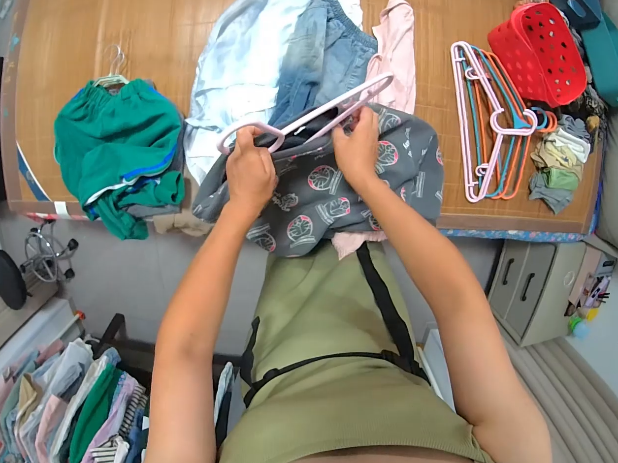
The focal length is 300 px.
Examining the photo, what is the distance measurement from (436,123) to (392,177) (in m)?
0.212

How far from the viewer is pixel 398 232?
1.295 feet

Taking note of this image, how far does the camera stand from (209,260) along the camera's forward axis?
35.7cm

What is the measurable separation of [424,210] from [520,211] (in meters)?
0.322

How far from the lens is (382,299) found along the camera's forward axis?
1.780ft

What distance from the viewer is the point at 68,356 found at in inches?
32.43

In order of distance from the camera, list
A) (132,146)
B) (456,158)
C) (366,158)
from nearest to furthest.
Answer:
(366,158), (132,146), (456,158)

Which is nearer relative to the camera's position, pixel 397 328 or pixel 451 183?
pixel 397 328

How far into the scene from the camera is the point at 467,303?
1.012 ft

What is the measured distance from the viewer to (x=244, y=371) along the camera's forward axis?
40.8 centimetres

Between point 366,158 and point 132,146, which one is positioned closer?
point 366,158

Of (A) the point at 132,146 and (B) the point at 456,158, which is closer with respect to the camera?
(A) the point at 132,146

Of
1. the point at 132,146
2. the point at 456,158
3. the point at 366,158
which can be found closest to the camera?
the point at 366,158

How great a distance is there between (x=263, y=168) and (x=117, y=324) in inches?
54.30

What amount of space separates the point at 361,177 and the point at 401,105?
286 mm

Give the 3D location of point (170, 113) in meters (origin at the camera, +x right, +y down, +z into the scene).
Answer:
(-0.290, -0.242, 0.548)

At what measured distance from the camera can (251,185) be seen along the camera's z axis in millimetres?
396

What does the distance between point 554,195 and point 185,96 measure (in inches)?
39.62

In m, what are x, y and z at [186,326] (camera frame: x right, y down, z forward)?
(-0.139, 0.110, 0.314)

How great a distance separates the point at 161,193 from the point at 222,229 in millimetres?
329

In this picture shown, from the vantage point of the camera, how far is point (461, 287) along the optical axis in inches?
12.86

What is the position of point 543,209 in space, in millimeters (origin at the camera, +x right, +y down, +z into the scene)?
(697, -55, 699)

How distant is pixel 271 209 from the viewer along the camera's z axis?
617mm
